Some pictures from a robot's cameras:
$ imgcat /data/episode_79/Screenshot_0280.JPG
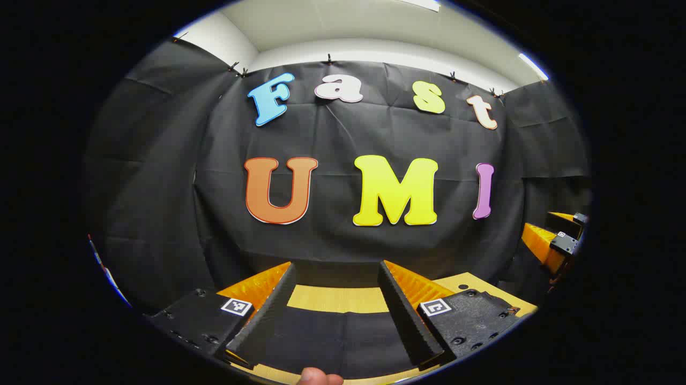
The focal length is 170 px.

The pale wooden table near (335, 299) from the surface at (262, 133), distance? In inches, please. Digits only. 32.4
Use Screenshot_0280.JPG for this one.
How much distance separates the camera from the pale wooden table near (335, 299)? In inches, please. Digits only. 21.4
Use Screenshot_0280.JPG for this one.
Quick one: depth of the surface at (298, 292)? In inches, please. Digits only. 22.5
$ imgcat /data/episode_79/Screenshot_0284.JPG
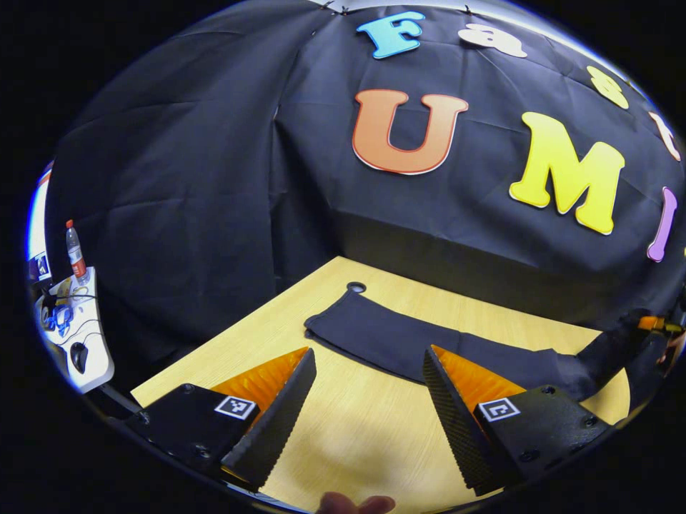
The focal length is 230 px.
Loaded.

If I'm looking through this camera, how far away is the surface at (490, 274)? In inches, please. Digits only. 21.1
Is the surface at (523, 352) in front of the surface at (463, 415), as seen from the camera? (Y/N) N
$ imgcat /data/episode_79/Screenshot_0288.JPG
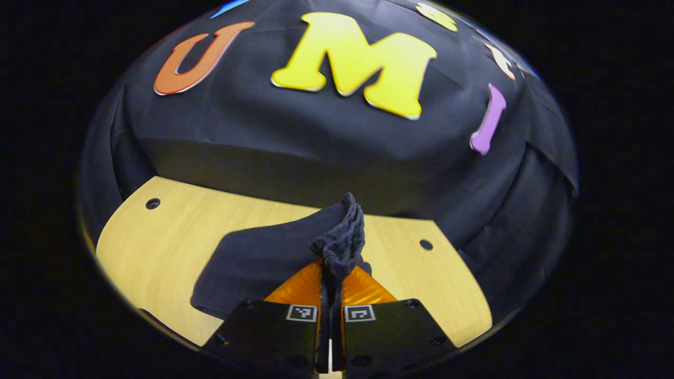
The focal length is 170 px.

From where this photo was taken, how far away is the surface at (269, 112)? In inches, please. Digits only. 11.7
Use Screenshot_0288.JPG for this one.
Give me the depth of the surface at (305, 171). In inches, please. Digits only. 15.6
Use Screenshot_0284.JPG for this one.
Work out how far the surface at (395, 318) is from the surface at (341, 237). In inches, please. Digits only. 13.5
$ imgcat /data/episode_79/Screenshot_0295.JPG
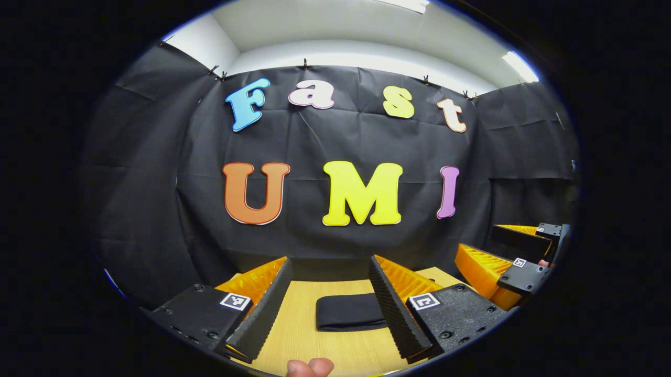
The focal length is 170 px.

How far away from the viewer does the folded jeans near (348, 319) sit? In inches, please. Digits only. 14.6
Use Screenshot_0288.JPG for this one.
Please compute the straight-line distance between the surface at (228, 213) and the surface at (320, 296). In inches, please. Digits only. 16.0
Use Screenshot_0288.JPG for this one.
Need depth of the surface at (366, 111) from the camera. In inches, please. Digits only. 13.0
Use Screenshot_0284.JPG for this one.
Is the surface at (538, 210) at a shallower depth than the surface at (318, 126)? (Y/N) Y
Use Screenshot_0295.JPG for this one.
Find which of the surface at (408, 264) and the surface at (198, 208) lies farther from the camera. surface at (408, 264)
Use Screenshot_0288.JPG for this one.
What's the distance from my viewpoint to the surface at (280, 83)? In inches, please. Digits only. 10.2
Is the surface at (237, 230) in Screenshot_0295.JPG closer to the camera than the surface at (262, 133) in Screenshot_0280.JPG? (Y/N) Y
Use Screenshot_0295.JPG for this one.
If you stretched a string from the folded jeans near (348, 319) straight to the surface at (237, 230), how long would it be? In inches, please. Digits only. 20.7
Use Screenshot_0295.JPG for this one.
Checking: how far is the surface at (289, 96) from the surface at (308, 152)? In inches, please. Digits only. 11.9
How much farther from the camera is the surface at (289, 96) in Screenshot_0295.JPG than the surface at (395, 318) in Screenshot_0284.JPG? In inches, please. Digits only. 3.0
